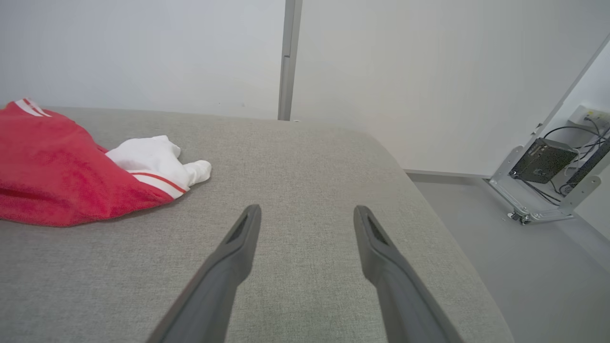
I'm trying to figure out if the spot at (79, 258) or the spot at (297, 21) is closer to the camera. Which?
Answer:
The spot at (79, 258).
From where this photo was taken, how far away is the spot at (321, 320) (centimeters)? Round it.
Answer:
20 cm.
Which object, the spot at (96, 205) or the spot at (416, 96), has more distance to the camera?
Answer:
The spot at (416, 96).
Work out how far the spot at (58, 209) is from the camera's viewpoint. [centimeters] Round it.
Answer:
21 cm.
